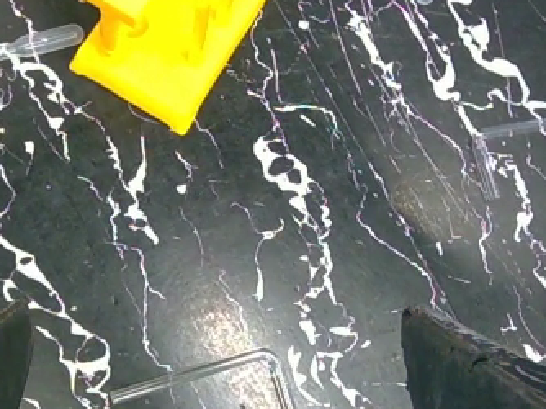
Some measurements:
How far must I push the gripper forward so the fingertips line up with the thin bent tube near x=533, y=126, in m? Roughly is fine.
Roughly 0.25 m.

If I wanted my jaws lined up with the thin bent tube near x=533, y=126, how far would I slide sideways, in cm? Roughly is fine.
My estimate is 21 cm right.

